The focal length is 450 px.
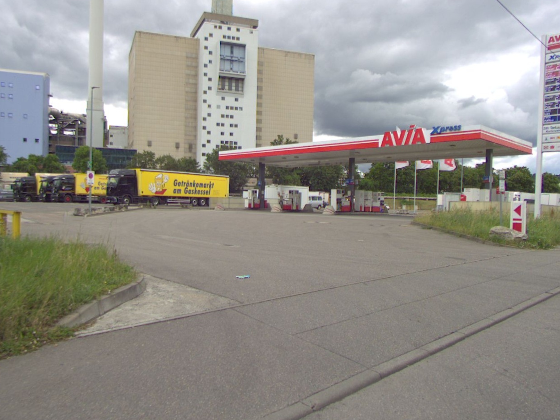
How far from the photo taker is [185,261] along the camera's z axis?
9557 millimetres

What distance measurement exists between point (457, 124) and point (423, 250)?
17011 millimetres

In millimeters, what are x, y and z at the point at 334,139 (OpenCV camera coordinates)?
(3971, -5060, 34131)

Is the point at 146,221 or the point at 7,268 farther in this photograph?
the point at 146,221

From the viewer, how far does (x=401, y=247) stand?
1434 centimetres

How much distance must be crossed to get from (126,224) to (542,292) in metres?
17.9

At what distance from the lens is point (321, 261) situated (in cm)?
1044

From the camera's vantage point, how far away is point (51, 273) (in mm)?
5037

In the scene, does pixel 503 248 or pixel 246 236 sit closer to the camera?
pixel 503 248

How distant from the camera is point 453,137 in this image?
93.2 ft

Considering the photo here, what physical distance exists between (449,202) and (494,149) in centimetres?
1260

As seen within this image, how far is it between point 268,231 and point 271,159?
2603cm

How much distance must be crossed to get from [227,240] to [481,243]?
8862 millimetres

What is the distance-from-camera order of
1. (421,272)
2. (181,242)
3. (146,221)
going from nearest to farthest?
(421,272), (181,242), (146,221)

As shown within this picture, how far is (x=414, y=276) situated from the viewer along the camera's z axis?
8.93 metres

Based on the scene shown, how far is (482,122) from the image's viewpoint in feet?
89.8

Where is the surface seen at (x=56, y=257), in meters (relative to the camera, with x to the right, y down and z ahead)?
(-3.14, 0.64, 5.95)

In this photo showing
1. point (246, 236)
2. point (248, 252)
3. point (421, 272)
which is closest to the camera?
point (421, 272)

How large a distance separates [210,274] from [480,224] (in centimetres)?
1421

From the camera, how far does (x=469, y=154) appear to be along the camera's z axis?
37.8 metres

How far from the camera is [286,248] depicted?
13495mm

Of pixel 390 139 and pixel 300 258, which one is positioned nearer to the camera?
pixel 300 258

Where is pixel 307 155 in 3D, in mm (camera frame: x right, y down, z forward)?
(2397, -4663, 40829)
